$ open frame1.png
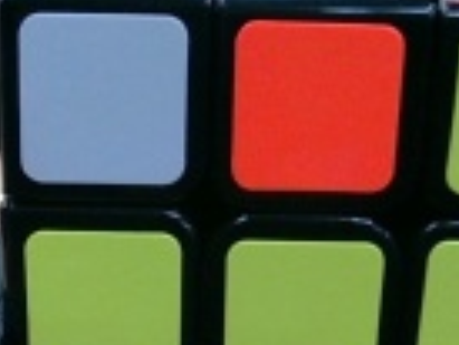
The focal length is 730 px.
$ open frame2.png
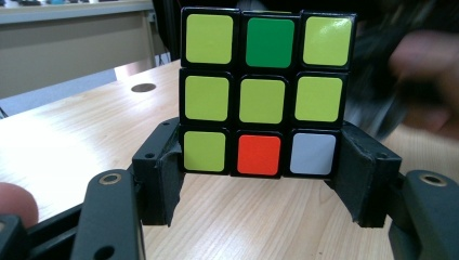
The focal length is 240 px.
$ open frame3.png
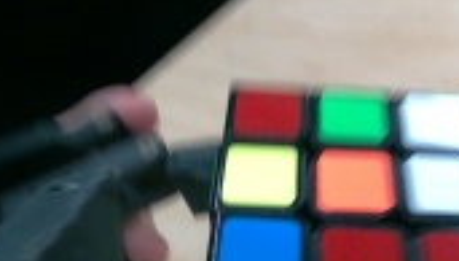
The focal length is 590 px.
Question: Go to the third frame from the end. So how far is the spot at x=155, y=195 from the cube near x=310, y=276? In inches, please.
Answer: Somewhere around 0.7 inches.

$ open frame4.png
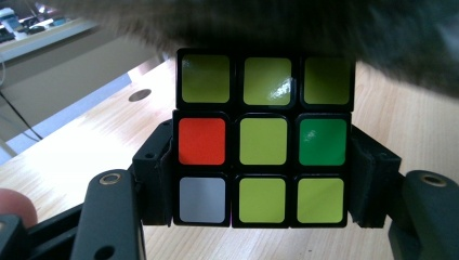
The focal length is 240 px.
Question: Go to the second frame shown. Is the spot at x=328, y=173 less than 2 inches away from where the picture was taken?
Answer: no

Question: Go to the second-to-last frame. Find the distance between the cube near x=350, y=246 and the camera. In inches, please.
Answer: Estimated at 4.1 inches.

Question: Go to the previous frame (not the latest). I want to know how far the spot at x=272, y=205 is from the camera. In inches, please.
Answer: Looks like 4.3 inches.

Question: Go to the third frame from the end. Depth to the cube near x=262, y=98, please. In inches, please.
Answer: I'd estimate 3.3 inches.

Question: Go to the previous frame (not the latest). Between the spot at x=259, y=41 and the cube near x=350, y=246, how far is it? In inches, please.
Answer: The distance is about 16.8 inches.

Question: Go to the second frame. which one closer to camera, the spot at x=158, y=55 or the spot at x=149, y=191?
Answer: Closer: the spot at x=149, y=191

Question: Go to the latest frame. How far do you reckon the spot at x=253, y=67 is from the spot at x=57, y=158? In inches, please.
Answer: Estimated: 15.8 inches.

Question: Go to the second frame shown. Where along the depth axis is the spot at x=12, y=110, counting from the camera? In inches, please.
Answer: I'd say 48.0 inches.

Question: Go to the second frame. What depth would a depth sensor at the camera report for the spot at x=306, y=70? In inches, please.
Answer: About 3.2 inches.

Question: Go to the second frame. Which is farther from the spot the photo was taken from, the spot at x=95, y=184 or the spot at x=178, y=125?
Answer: The spot at x=178, y=125, it's more distant.

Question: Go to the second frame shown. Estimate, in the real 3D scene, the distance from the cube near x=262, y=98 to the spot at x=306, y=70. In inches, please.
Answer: About 0.7 inches.

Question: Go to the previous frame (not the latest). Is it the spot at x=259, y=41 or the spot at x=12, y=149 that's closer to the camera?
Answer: the spot at x=12, y=149

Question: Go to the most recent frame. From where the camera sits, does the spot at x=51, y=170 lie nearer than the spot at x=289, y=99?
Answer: no

